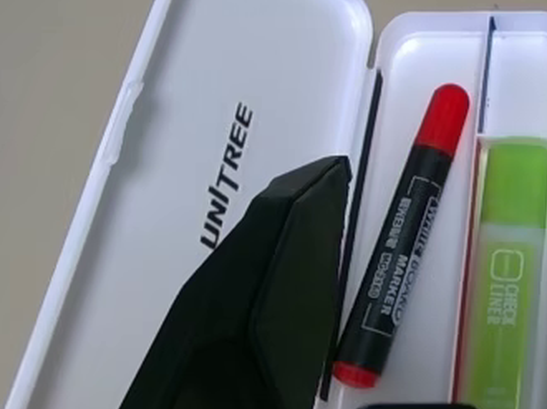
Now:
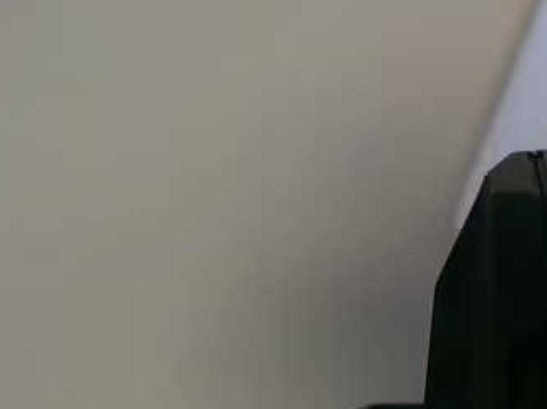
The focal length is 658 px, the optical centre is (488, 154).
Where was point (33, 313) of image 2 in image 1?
out of view
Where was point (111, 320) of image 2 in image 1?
out of view
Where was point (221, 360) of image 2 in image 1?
out of view
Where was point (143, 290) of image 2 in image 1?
out of view
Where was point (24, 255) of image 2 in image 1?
out of view
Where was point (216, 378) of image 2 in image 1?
out of view
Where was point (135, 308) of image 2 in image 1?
out of view
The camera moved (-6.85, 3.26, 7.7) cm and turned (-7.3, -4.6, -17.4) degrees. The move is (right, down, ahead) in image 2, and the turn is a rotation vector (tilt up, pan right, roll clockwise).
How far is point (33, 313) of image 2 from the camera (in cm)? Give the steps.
In image 1: out of view, so can't triangulate
Depth ≈ 16.3 cm
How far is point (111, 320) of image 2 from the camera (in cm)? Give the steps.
In image 1: out of view, so can't triangulate
Depth ≈ 16.2 cm
